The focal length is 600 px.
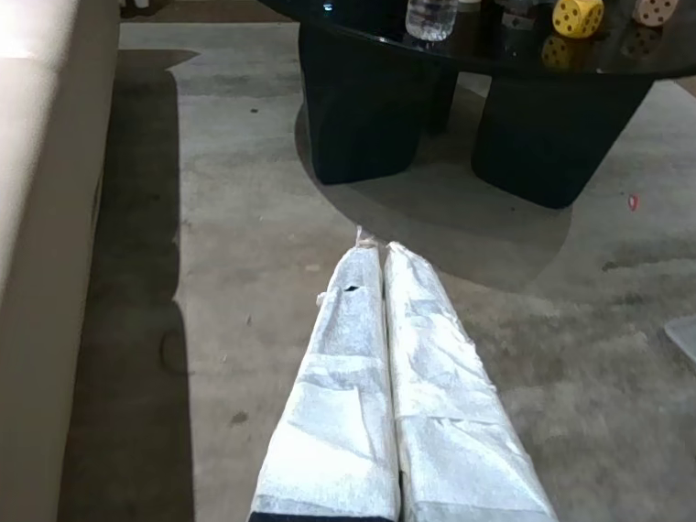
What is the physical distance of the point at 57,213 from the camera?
0.631 meters

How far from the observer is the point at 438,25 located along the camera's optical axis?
81.6cm

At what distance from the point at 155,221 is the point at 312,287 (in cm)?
35.2

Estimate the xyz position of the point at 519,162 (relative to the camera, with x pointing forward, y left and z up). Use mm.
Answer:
(1296, -365, 209)

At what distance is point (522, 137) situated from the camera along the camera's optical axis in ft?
4.131

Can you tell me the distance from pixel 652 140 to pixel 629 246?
20.26 inches

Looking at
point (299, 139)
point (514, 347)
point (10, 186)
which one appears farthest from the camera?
point (299, 139)

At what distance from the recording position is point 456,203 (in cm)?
129.9

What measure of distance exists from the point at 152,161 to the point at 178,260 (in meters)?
0.338

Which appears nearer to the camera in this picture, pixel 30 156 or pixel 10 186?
pixel 10 186

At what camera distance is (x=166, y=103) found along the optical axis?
150.0 centimetres

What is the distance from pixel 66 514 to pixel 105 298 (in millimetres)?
385

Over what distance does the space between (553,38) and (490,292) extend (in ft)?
1.436

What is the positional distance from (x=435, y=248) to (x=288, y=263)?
0.955 feet

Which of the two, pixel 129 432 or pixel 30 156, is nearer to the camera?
pixel 30 156

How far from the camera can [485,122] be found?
1.283 meters

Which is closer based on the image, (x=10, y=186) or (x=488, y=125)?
(x=10, y=186)

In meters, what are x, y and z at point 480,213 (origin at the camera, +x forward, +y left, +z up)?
(1.279, -0.279, 0.098)

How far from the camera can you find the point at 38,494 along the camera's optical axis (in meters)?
0.499

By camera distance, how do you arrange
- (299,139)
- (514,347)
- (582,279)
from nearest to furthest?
(514,347)
(582,279)
(299,139)

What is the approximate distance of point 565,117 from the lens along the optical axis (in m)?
1.184

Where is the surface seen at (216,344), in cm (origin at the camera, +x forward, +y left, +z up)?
(94.3, 21.3, -13.6)

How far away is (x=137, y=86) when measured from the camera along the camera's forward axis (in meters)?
1.559
